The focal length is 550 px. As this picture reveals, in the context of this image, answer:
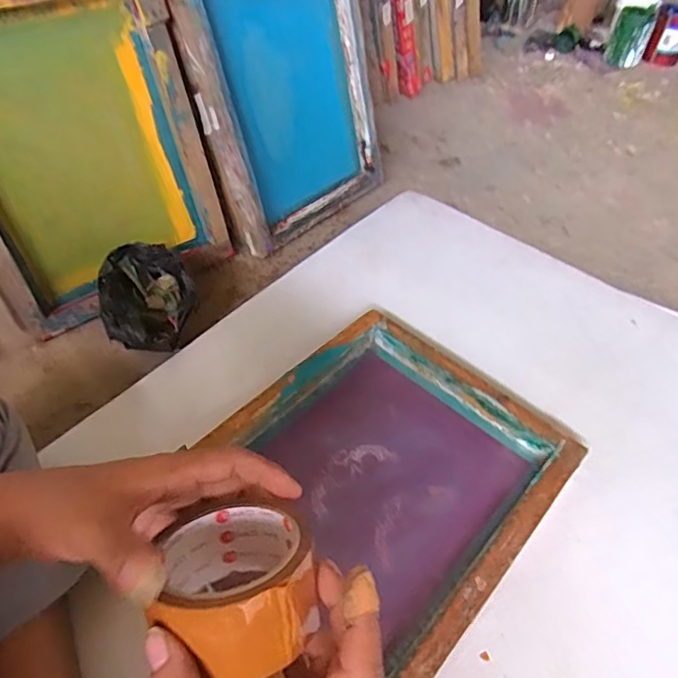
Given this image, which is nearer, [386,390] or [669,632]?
[669,632]

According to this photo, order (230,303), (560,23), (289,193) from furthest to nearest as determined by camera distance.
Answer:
(560,23) → (289,193) → (230,303)

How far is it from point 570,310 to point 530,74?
88.0 centimetres

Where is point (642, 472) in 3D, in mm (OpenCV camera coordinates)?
(386, 170, 701)

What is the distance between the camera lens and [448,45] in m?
1.361

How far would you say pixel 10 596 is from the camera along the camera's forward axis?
508 mm

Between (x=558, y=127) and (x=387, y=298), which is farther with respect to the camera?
(x=558, y=127)

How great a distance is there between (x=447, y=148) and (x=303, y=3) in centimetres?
49.3

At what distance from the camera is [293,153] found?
1.029m

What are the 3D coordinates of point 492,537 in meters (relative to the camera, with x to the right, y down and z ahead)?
(0.169, 0.219, 0.607)

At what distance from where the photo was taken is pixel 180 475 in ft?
1.085

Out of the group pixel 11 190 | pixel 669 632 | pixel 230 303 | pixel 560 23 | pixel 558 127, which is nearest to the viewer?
pixel 669 632

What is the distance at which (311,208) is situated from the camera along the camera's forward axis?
106.5 centimetres

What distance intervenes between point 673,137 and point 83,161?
124.8 cm

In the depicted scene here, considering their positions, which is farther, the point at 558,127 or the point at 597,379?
the point at 558,127

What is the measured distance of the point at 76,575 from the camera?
55.4 centimetres

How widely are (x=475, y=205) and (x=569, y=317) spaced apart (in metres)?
0.373

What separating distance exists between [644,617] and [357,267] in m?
0.615

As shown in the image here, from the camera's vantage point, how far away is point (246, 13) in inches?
32.76

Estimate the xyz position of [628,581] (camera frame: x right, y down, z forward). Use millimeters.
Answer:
(324, 271, 616)

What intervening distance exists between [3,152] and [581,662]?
3.127ft

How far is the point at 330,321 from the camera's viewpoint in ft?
2.852

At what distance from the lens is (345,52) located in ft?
3.271
